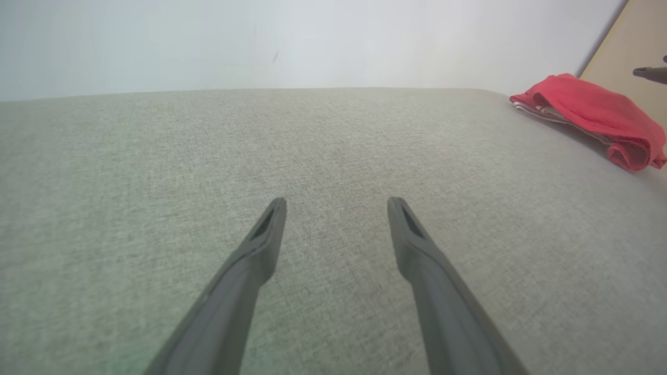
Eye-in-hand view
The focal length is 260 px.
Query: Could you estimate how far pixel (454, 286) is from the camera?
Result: 67 millimetres.
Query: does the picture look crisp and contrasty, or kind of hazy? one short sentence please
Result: it looks hazy and washed out, with fairly low contrast.
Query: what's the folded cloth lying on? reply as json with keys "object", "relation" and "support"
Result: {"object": "folded cloth", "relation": "on", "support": "grey-green surface"}
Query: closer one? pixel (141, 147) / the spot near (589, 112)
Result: Pixel (141, 147) is in front.
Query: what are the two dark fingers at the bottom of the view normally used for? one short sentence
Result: they're gripper fingers, used for grasping and picking things up.
